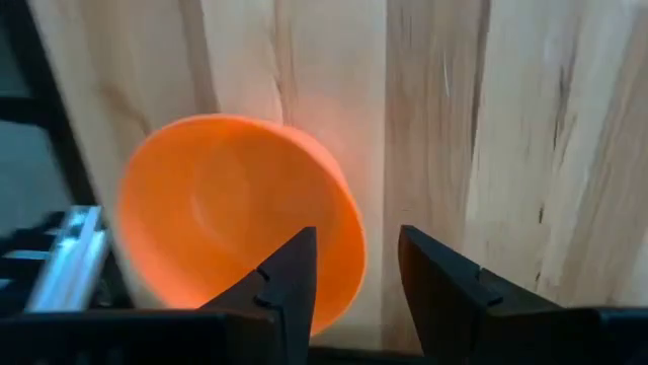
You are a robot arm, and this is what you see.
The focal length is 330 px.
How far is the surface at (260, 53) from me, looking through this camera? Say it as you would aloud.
one hundred sixty-two millimetres
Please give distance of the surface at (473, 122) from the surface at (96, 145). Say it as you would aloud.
two hundred eight millimetres
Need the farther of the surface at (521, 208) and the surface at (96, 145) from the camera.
the surface at (96, 145)
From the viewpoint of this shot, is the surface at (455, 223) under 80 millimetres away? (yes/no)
no
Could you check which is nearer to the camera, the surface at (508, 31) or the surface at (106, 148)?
the surface at (508, 31)
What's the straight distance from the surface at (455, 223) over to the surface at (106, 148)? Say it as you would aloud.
two hundred one millimetres
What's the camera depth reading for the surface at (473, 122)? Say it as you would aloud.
one hundred fifty-two millimetres
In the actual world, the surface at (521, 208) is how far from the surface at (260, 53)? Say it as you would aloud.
one hundred forty-nine millimetres
